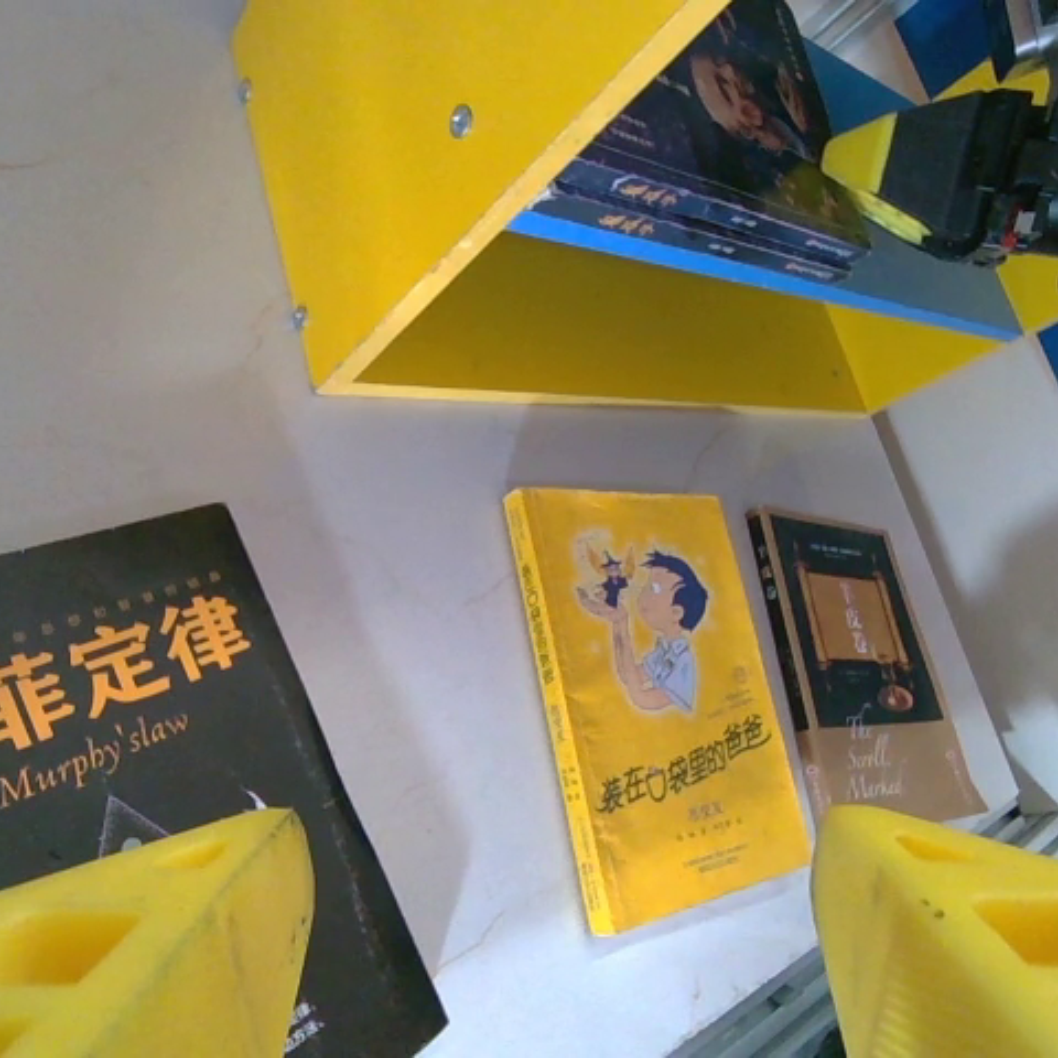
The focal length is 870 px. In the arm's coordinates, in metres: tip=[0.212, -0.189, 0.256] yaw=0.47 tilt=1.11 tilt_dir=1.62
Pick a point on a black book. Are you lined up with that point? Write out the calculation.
Black book: at (60, 704)
Where the gripper would land if lowered straight down: (47, 953)
Offset right in the picture ≈ -0.018 m
Offset up in the picture ≈ 0.070 m
Picture right, in the arm's axes = (cos(yaw), sin(yaw)) = (cos(0.47), sin(0.47)) = (0.892, 0.453)
Picture up, in the arm's axes = (-sin(yaw), cos(yaw)) = (-0.453, 0.892)
Move = offset right × picture right + offset up × picture up = -0.018 × (0.892, 0.453) + 0.070 × (-0.453, 0.892) = (-0.048, 0.054) m
Target = tip + move = (0.212, -0.189) + (-0.048, 0.054) = (0.164, -0.135) m
Length of the move = √((-0.048)² + 0.054²) = 0.072 m
Lined up (within 0.02 m)? 0.072 ≥ 0.02, so no
